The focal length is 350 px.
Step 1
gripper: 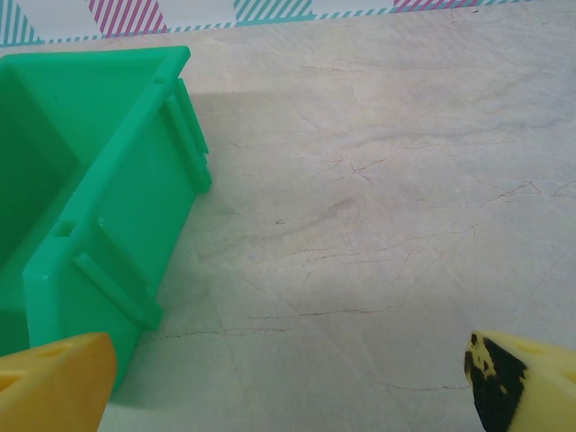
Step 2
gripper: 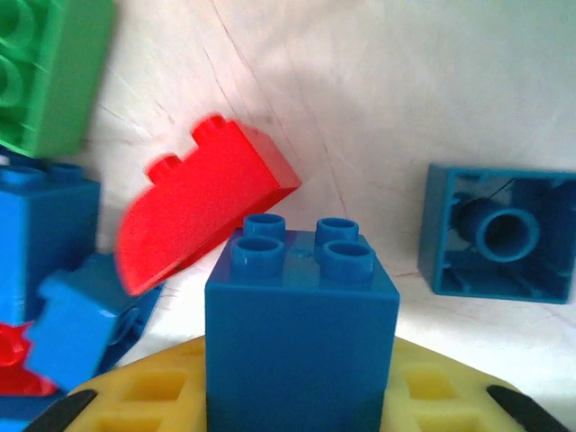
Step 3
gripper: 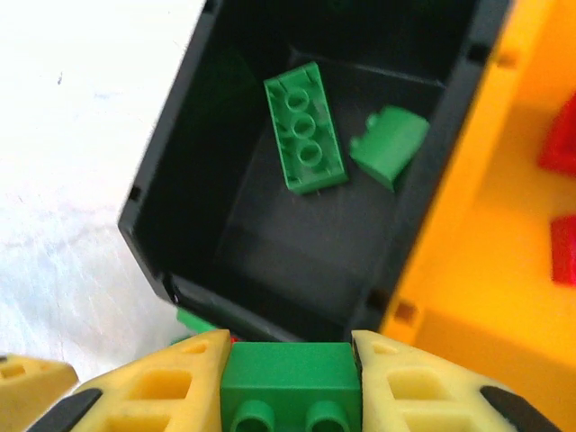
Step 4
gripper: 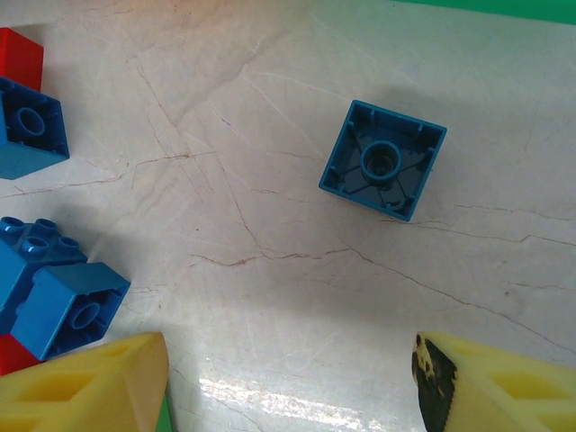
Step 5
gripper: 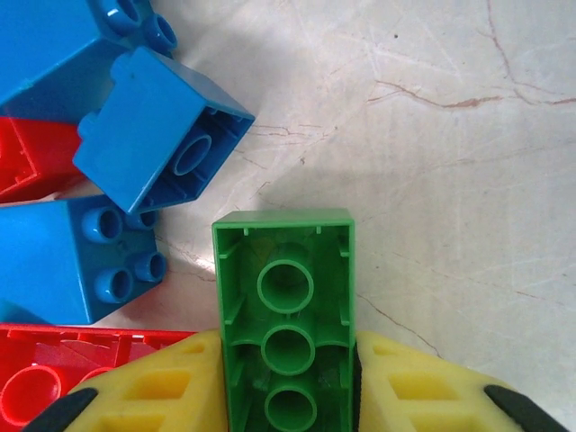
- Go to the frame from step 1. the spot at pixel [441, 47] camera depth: 30.1 centimeters.
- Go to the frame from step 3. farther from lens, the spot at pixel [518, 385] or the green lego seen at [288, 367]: The spot at pixel [518, 385].
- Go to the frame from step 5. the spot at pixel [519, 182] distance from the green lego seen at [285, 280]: 6.3 centimeters.
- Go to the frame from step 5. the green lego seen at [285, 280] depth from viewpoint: 9.0 centimeters.
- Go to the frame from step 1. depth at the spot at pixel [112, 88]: 20.5 centimeters.
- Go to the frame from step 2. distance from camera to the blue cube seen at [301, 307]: 5.4 centimeters.
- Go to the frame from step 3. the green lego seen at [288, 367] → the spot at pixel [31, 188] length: 31.4 centimeters.
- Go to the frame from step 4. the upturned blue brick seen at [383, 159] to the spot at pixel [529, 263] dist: 6.2 centimeters.
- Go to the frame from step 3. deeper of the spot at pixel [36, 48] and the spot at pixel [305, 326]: The spot at pixel [36, 48].
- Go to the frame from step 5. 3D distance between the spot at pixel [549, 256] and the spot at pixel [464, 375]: 4.4 centimeters.
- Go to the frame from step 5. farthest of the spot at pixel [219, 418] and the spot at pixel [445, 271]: The spot at pixel [445, 271].
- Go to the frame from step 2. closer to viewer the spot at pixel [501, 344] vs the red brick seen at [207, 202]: The red brick seen at [207, 202].
